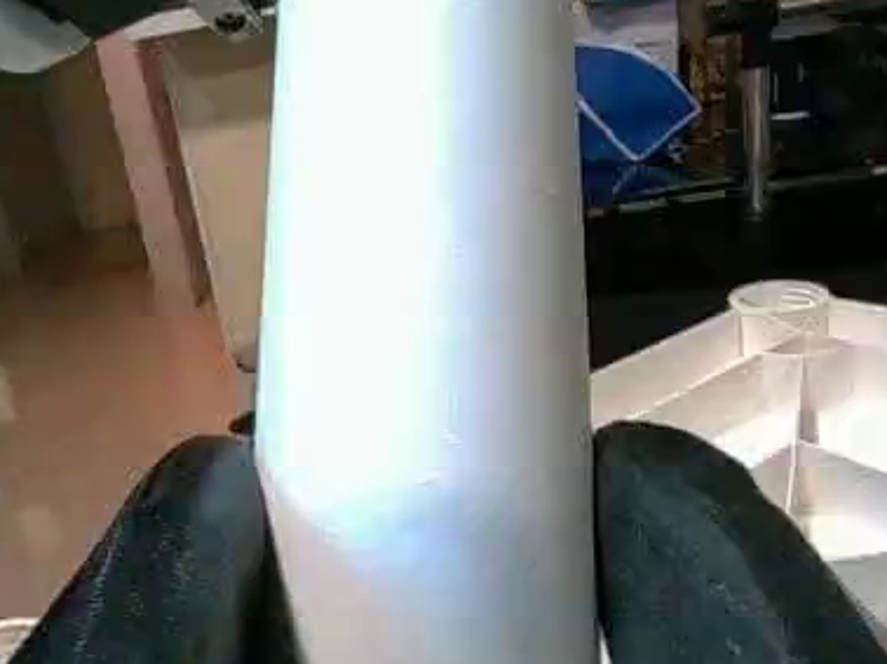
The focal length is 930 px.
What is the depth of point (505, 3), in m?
0.108
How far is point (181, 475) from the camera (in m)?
0.096
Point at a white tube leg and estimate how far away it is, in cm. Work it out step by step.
Location: (425, 414)
Opposite edges: (262, 396), (586, 386)
Apparent span = √((586 − 262)² + (396 − 386)²) = 324 px
Real span ≈ 3.6 cm
Depth = focal length × real span / apparent span = 930 × 3.6 / 324 = 10.3 cm
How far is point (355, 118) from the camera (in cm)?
10.7
